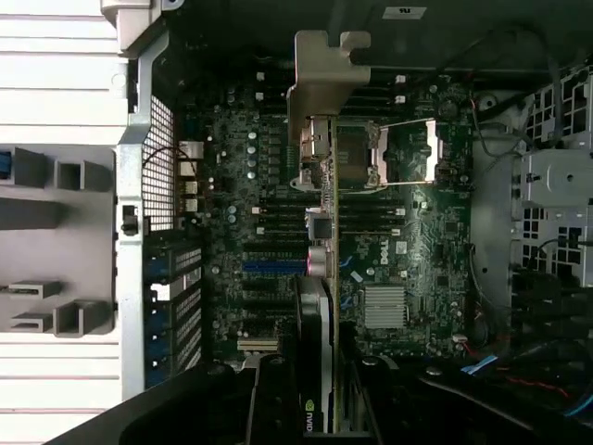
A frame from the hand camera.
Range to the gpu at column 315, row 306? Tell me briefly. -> Somewhere near 13.9 cm.
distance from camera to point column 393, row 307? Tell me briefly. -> Somewhere near 38.8 cm.
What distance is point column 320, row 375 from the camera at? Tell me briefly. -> Its depth is about 13.1 cm.
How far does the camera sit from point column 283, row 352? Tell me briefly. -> Approximately 12.0 cm.
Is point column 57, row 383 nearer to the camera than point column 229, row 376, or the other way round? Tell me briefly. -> The nearer one is point column 229, row 376.
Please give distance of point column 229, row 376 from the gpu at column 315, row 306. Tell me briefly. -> I get 4.9 cm.
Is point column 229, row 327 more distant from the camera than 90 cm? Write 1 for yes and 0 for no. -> 0
